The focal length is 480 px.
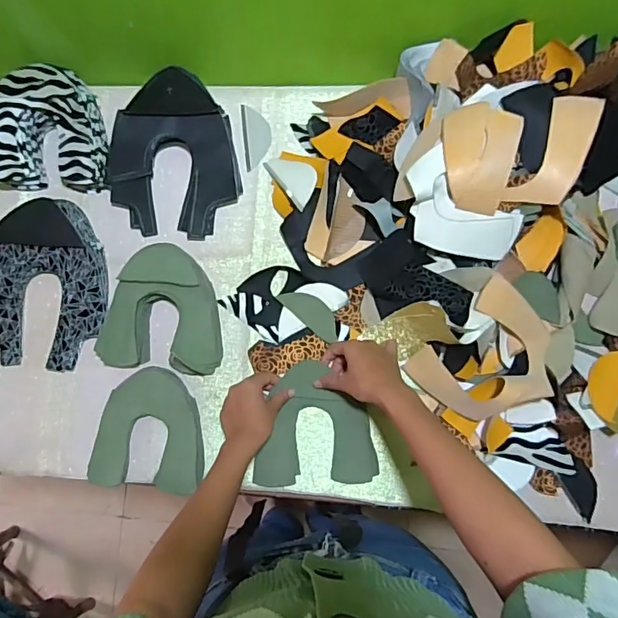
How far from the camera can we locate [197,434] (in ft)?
2.043

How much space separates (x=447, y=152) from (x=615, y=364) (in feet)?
1.121

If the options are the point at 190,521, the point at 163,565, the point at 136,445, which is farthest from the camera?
the point at 136,445

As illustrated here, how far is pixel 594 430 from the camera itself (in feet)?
2.101

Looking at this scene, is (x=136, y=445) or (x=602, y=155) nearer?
(x=136, y=445)

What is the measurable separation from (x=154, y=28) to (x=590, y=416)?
750 mm

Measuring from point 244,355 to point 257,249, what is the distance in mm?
156

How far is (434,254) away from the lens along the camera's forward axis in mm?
698

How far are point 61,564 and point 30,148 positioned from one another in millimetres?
1156

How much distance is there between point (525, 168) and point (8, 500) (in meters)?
1.469

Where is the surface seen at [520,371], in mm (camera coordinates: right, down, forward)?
(261, 86, 644)

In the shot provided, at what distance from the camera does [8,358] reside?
0.640m

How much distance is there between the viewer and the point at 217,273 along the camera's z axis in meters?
0.694

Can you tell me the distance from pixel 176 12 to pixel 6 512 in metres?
1.334

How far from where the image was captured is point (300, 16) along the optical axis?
0.638 meters

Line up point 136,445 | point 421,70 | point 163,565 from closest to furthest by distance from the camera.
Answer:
1. point 163,565
2. point 136,445
3. point 421,70

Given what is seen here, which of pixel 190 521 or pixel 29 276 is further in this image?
pixel 29 276

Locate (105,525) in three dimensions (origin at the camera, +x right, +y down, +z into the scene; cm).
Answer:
(-59.7, 63.4, 126.1)

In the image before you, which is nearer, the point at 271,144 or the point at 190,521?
the point at 190,521

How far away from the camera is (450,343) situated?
0.627 meters

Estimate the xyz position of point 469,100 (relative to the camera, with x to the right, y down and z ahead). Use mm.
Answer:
(191, -253, 667)

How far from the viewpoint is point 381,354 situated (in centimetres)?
61.1

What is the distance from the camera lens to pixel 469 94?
670 millimetres
